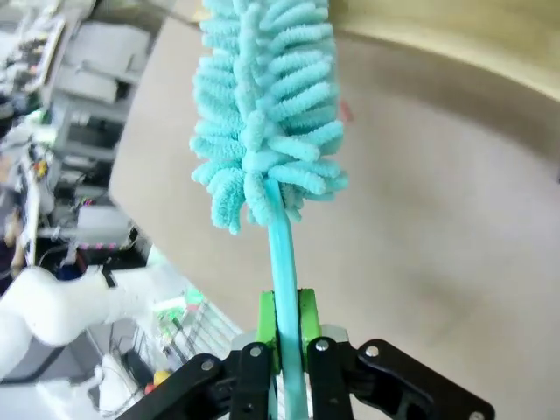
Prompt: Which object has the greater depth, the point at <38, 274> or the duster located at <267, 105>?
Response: the point at <38, 274>

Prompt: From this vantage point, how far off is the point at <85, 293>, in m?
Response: ~0.505 m

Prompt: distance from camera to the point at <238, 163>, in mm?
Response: ~138 mm

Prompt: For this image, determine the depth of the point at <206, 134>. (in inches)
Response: ~5.6 in

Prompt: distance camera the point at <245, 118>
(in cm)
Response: ~13.1 cm

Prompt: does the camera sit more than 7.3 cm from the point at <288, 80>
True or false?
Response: true

